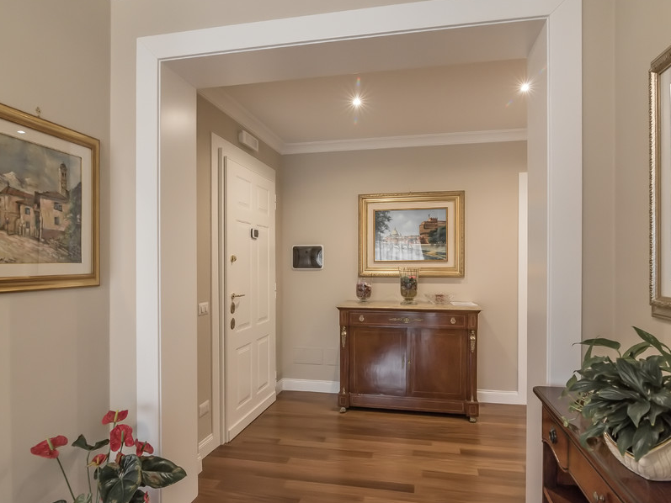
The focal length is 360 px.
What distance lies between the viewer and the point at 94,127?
5.94 feet

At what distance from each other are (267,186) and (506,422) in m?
3.06

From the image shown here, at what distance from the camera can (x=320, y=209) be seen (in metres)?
3.93

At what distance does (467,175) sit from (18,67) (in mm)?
3264

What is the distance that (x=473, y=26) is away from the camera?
4.83 ft

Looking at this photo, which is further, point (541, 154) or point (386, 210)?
point (386, 210)

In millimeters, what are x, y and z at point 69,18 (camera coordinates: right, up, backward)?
(-1170, 1029, -1708)

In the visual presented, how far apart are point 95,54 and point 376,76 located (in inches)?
62.0

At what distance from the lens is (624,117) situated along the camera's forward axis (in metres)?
1.28

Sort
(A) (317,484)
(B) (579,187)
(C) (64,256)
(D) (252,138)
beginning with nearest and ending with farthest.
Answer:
(B) (579,187) < (C) (64,256) < (A) (317,484) < (D) (252,138)

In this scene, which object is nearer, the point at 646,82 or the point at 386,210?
the point at 646,82

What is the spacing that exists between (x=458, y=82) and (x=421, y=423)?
107 inches

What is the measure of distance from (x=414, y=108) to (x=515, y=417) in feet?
9.27

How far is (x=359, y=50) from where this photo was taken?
5.51ft

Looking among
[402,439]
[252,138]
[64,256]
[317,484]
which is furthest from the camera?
[252,138]

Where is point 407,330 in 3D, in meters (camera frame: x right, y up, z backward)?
(0.67, -0.72, -3.22)

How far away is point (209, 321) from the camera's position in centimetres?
265

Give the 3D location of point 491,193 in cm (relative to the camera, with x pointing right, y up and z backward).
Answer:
(155, 58, -348)

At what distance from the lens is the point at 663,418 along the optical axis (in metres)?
0.76

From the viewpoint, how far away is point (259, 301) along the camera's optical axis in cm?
338

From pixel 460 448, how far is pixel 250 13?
3018mm

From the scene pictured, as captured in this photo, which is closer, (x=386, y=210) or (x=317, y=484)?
(x=317, y=484)

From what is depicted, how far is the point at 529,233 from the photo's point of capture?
1.57 m
